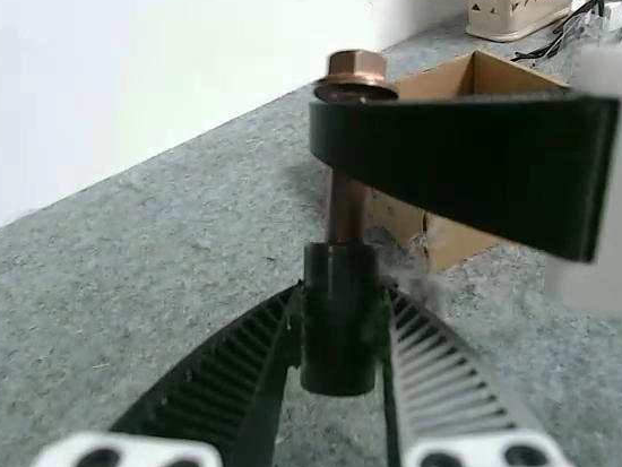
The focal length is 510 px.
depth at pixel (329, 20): 53.0 cm
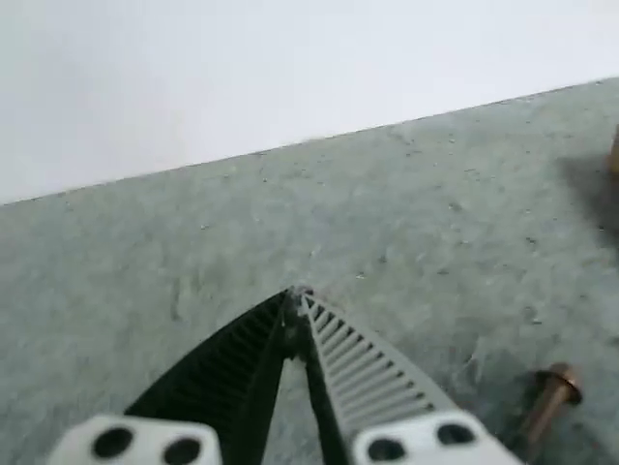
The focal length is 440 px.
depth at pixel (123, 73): 40.8 cm
